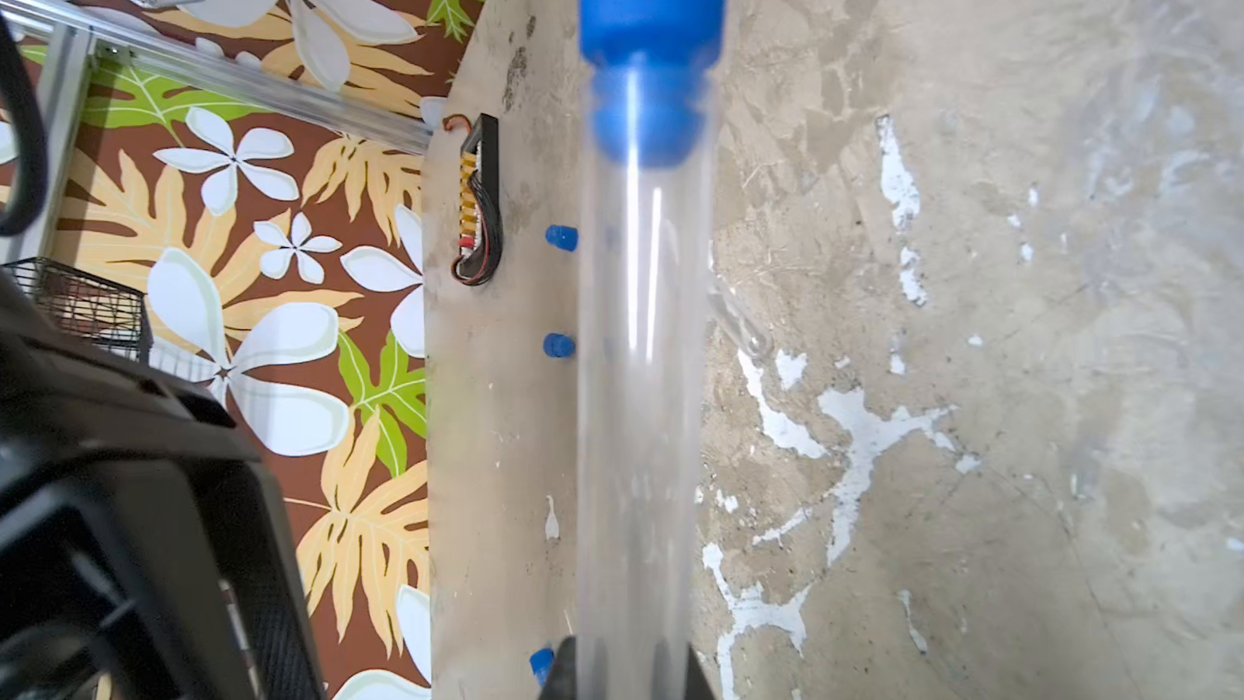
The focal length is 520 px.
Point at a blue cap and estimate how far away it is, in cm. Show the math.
Location: (644, 12)
Opposite edges: (580, 40), (721, 40)
Apparent size = 721 - 580 = 141 px
True size ~ 1.4 cm
Distance = focal length * true size / apparent size = 520 * 1.4 / 141 = 5.2 cm
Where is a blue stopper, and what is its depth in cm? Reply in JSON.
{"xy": [561, 349], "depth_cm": 36.4}
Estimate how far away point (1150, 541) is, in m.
0.129
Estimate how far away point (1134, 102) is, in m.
0.137
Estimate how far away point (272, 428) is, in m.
0.599
